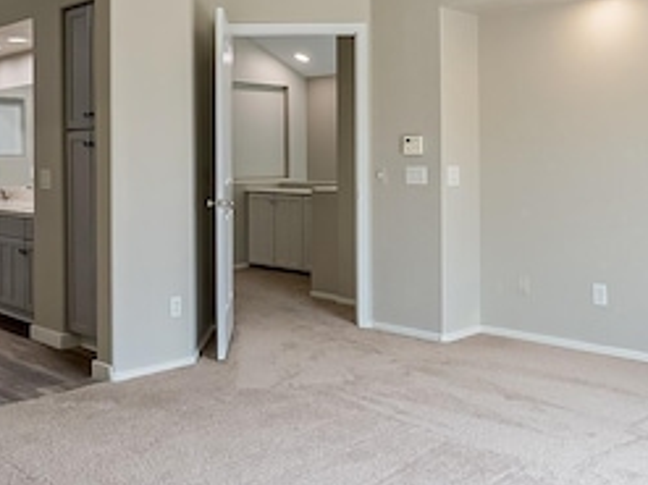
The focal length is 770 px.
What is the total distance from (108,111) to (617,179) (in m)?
2.94

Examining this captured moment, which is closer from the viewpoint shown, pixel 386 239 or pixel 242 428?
pixel 242 428

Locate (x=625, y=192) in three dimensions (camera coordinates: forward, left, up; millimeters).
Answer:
(4528, -1765, 308)

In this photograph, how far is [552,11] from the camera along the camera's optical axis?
15.4ft

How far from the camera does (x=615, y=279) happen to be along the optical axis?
4627mm

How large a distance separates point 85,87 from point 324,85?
430 cm

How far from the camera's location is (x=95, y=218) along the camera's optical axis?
4.45 metres

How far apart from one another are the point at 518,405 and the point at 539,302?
1361 mm

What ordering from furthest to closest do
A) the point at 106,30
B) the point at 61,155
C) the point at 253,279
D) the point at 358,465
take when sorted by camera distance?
the point at 253,279 → the point at 61,155 → the point at 106,30 → the point at 358,465

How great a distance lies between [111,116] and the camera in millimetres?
3991

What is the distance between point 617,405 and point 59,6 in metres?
3.88

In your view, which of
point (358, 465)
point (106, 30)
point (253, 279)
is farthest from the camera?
point (253, 279)

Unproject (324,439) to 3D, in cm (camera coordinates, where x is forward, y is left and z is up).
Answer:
(331, 0, -81)

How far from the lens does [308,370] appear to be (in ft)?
14.2

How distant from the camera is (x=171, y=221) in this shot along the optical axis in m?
4.26

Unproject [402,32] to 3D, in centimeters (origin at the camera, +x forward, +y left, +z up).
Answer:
(490, -51, 138)

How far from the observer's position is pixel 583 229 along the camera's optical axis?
4.72 metres

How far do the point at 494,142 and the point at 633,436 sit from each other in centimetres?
226

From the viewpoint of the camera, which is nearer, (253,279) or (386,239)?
(386,239)

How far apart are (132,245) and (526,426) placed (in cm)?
216

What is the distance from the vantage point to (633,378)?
4.19 m

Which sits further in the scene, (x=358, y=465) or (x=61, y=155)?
(x=61, y=155)

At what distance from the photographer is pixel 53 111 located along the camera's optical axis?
473cm
